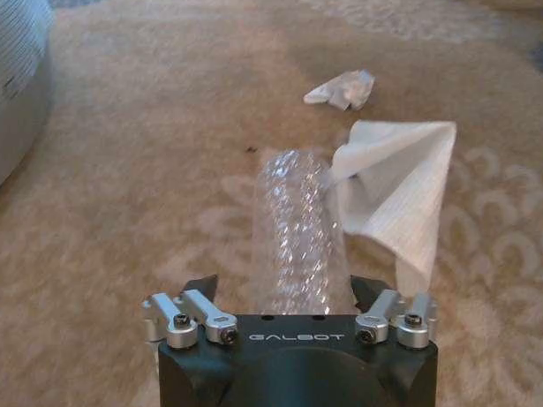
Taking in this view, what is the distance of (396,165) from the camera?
30.1 cm

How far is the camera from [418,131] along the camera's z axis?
29.2 cm

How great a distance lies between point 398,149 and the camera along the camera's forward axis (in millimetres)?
297

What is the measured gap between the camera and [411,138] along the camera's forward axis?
293 mm

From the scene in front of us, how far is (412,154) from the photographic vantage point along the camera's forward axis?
0.968 feet
